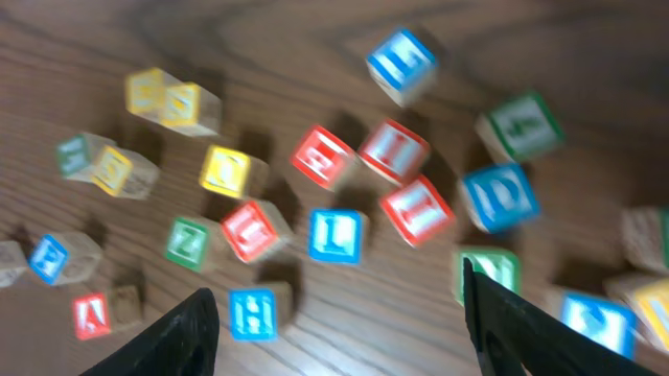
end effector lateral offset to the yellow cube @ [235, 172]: 65 millimeters left
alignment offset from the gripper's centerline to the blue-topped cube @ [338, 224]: 4 millimeters right, then 35 millimeters down
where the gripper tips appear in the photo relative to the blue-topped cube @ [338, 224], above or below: below
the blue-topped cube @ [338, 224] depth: 206 millimeters
